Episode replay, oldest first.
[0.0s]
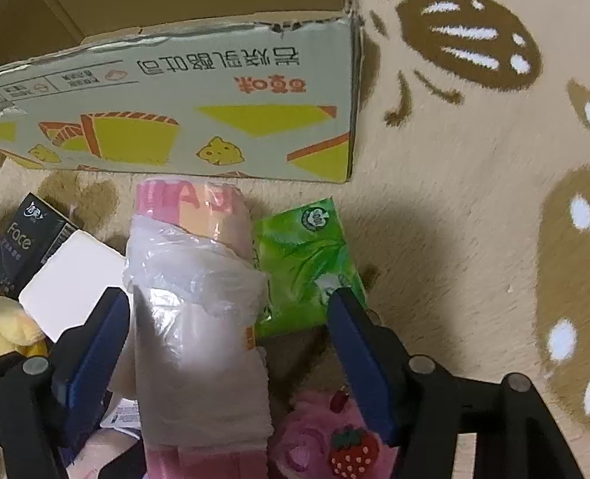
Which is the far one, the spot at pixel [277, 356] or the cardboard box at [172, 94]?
spot at pixel [277, 356]
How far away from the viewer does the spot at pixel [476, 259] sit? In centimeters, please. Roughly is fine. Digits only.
17
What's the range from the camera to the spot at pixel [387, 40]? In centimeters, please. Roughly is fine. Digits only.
22
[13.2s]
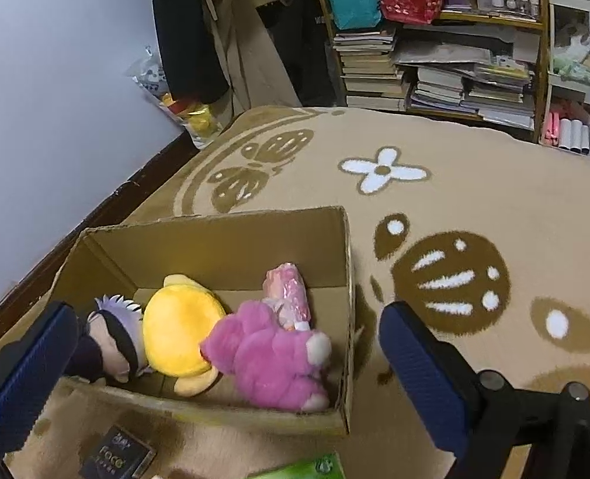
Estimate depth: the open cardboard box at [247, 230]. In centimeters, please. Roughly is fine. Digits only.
29
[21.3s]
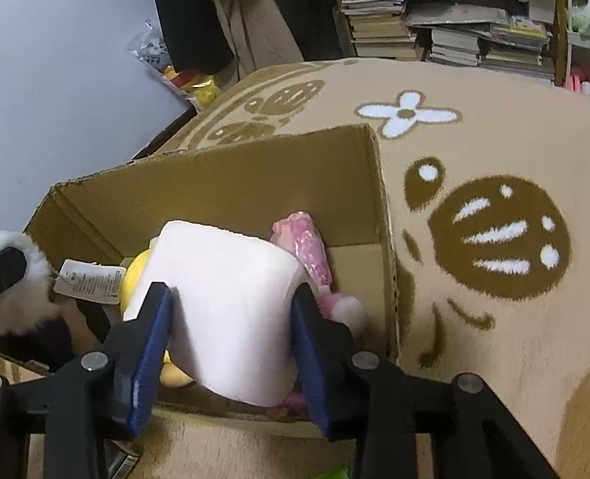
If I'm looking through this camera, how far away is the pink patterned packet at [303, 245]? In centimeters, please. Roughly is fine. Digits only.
22
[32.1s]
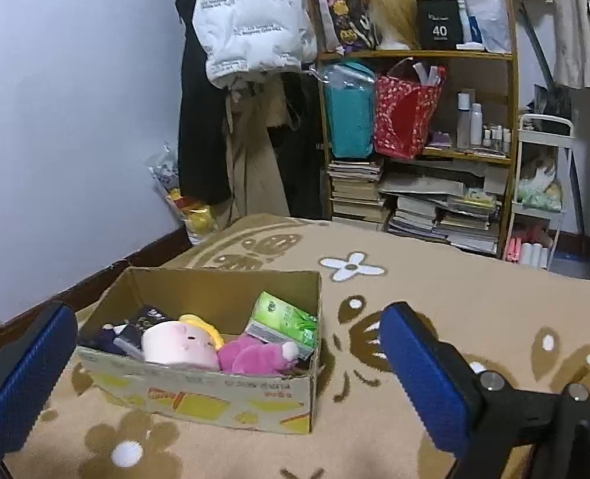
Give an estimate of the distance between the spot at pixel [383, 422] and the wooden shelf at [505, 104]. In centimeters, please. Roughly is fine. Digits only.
124
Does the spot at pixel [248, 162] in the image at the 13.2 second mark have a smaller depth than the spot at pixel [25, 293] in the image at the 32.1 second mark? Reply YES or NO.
YES
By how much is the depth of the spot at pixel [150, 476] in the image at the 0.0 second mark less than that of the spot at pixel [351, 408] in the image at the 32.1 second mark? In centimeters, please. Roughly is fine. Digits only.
26
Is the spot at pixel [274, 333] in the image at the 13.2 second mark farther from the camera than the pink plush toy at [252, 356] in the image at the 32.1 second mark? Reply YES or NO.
NO
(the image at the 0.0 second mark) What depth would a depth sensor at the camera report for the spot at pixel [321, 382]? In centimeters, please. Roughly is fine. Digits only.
16
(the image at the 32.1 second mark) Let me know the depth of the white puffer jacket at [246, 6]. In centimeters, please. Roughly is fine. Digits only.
88
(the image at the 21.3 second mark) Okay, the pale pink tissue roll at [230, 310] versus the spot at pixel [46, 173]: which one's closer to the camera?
pale pink tissue roll at [230, 310]
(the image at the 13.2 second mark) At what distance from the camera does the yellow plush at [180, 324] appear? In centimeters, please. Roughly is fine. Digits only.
30
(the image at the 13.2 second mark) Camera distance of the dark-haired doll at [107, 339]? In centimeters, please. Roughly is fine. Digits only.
28
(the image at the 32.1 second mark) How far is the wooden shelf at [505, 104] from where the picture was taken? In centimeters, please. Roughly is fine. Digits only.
111
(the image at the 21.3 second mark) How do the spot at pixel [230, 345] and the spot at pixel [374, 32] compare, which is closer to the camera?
spot at pixel [230, 345]
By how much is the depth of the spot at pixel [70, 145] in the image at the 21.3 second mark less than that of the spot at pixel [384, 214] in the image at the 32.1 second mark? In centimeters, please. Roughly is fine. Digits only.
35
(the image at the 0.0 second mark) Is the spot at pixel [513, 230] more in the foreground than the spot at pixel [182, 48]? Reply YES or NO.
NO
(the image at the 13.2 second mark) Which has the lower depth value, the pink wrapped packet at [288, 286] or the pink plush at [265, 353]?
pink plush
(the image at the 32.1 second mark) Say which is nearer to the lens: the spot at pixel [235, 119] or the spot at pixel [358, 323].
spot at pixel [358, 323]
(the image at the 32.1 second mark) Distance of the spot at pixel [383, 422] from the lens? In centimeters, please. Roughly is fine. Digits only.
34
